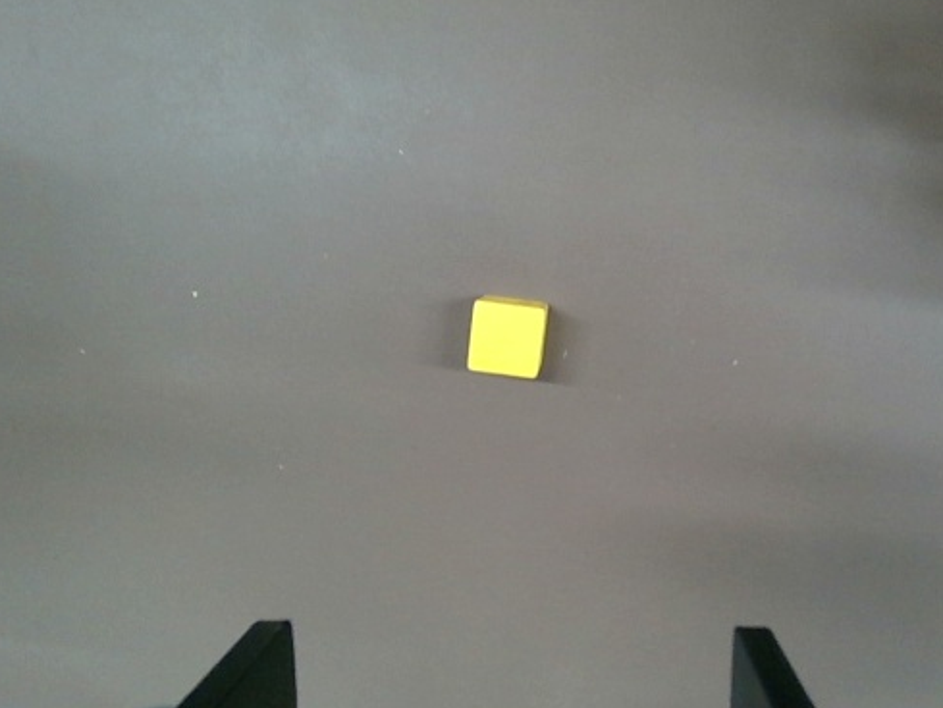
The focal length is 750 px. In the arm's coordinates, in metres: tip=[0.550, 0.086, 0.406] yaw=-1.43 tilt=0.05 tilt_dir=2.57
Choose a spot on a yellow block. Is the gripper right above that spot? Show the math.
Yellow block: at (508, 326)
Going straight down, the gripper lands at: (566, 370)
Error right in the picture ≈ -0.039 m
Error up in the picture ≈ 0.038 m
Picture right, in the arm's axes = (cos(yaw), sin(yaw)) = (cos(-1.43), sin(-1.43)) = (0.140, -0.990)
Picture up, in the arm's axes = (-sin(yaw), cos(yaw)) = (0.990, 0.140)
Move = error right * picture right + error up * picture up = -0.039 * (0.140, -0.990) + 0.038 * (0.990, 0.140) = (0.032, 0.044) m
Target = tip + move = (0.550, 0.086) + (0.032, 0.044) = (0.582, 0.130) m
Distance to move = sqrt(0.032^2 + 0.044^2) = 0.054 m
Lined up (within 0.02 m)? 0.054 >= 0.02, so no
